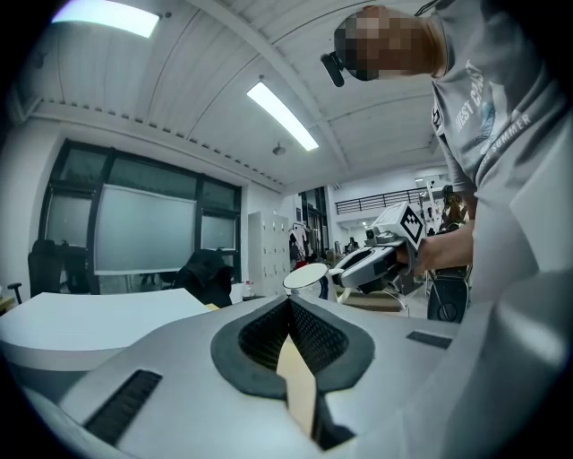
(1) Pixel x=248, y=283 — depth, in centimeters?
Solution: About 250.0 cm.
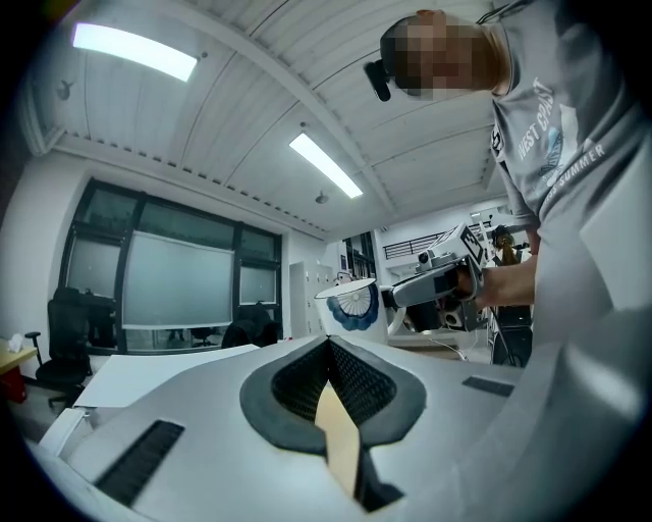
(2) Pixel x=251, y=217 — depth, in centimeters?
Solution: About 266.1 cm.
